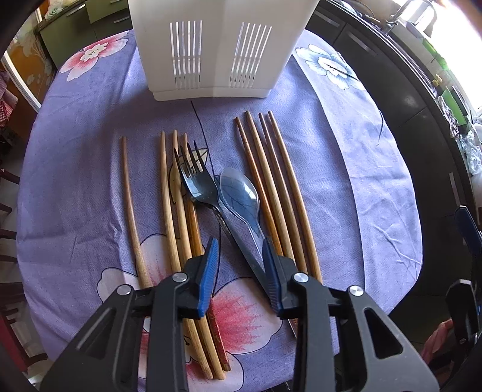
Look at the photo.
Query: Please determine how far apart the spot at pixel 141,257 and the spot at pixel 188,94 are.
A: 164 mm B: 589 mm C: 311 mm D: 1115 mm
Result: A
Query: From the camera's point of view, is the spot at pixel 141,257 more than 68 mm away?
A: Yes B: No
Result: A
Query: Estimate the camera's range to the fork at 199,184.
A: 153 mm B: 93 mm
Result: A
Query: Say which is more distant from the camera: the spot at pixel 358,221 or the spot at pixel 202,254.
A: the spot at pixel 358,221 B: the spot at pixel 202,254
Result: A
Query: How far off is the spot at pixel 138,139 from whoever took this picture?
A: 323 mm B: 155 mm C: 224 mm D: 465 mm
Result: B
Query: So how far away from us is the spot at pixel 202,107 in this picture?
A: 337 mm B: 48 mm C: 91 mm D: 176 mm
Result: D
Query: How far does the camera sit from the spot at pixel 188,94?
A: 291 mm B: 57 mm C: 169 mm D: 98 mm
Result: C
